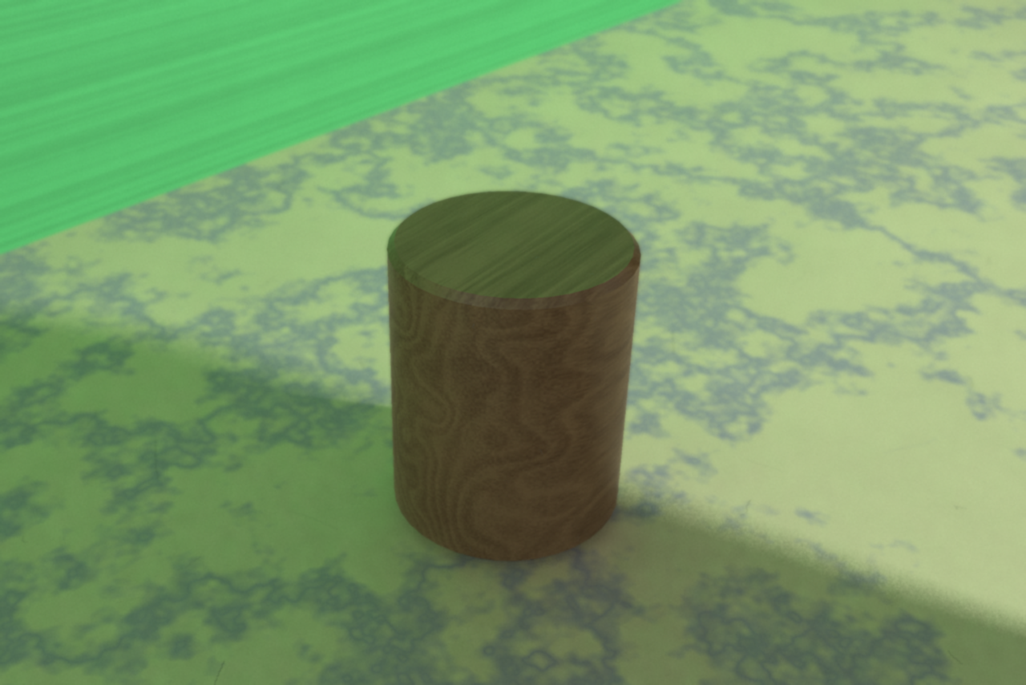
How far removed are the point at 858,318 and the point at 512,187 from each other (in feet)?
0.41

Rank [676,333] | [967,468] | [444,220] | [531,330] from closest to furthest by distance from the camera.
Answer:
[531,330] → [444,220] → [967,468] → [676,333]

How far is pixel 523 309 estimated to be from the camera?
0.645 ft

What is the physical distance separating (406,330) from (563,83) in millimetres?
287

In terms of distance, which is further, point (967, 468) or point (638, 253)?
point (967, 468)

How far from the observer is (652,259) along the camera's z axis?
34.2 cm

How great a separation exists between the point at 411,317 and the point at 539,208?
0.04 metres

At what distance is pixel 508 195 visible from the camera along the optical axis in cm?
23.3

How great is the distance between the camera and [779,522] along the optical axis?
24.1 centimetres

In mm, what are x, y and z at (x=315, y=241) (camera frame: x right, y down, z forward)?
(-59, -31, 346)

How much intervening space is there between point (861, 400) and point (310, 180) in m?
0.20

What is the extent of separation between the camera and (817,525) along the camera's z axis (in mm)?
240

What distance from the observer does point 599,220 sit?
0.23 metres

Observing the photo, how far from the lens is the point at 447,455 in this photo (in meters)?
0.22

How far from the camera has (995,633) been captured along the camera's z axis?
8.49 inches

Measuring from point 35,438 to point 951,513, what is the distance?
0.20 metres

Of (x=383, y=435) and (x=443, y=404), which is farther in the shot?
(x=383, y=435)

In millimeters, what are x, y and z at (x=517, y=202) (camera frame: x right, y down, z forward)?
(1, -28, 231)

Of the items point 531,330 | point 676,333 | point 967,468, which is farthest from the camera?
point 676,333

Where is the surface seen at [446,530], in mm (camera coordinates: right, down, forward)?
(-13, 37, 227)

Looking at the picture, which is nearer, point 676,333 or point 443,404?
point 443,404

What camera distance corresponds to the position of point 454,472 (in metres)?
0.22
